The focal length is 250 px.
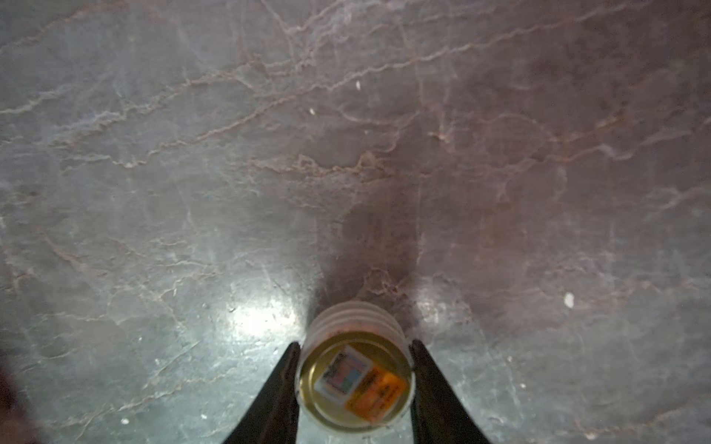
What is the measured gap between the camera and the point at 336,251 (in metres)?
0.10

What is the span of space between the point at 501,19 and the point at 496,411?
0.479 ft

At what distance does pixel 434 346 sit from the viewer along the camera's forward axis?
10.6cm

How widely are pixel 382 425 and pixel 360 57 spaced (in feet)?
0.38

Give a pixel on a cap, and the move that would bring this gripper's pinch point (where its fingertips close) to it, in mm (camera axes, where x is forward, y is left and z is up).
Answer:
(356, 382), offset (-16, -3, 2)

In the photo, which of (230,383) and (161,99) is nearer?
(161,99)

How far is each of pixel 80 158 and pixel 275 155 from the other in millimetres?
75

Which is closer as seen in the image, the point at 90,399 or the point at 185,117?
the point at 185,117

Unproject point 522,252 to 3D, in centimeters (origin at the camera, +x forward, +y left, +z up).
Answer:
(9.7, -6.7, -1.4)

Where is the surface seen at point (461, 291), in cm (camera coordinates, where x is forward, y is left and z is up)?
(10.1, -4.4, -2.8)

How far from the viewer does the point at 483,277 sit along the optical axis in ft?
0.33

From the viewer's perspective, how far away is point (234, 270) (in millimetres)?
102

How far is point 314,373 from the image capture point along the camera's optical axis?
78 mm

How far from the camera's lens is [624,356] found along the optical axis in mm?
104

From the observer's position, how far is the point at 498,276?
3.92 inches

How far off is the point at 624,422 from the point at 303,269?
155 millimetres

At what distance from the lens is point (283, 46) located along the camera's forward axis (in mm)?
86
